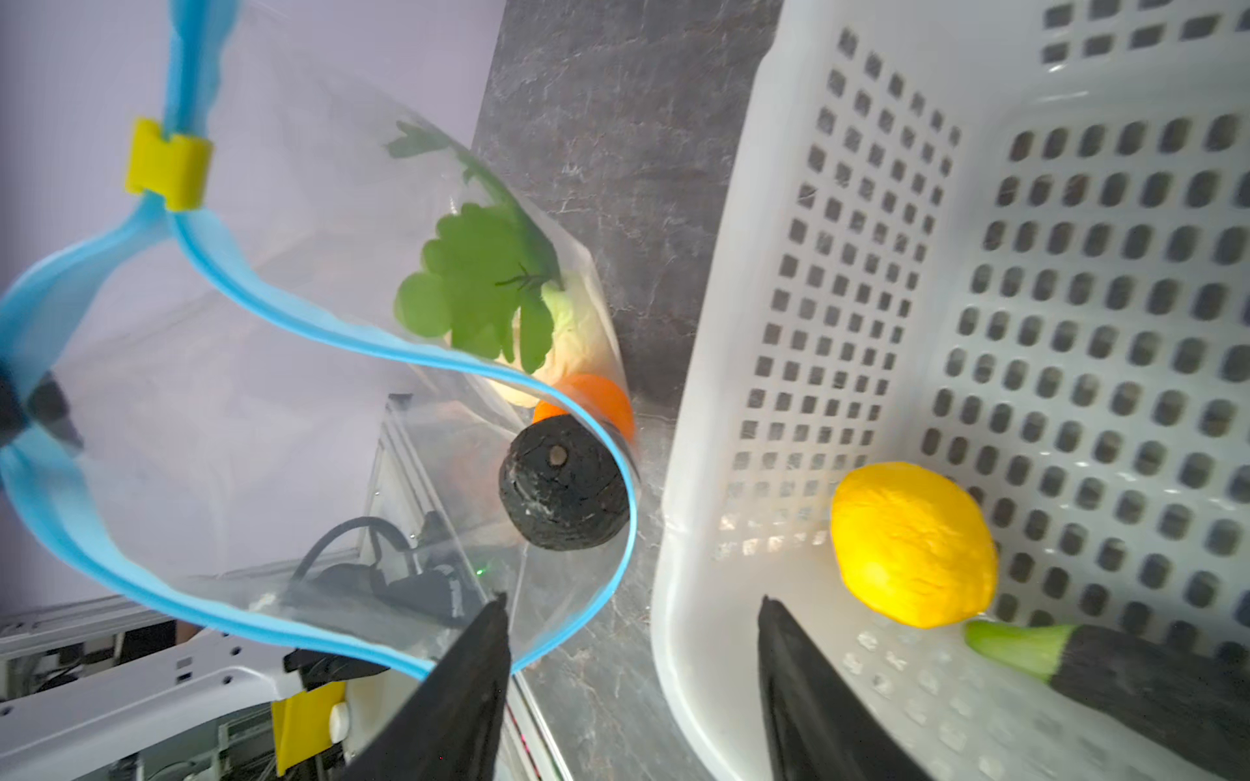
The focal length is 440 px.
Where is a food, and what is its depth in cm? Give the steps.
Location: (562, 483)
Edge pixels: (527, 427), (594, 546)
Size in pixels = √((594 − 527)² + (546 − 427)²) = 137 px
Physical size ≈ 5.8 cm
Depth = focal length × physical size / size in pixels = 440 × 5.8 / 137 = 18.6 cm
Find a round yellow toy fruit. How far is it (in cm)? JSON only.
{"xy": [913, 543], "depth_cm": 14.4}
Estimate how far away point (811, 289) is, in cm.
14.3
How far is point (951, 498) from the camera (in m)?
0.15
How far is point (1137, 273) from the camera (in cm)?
14.7
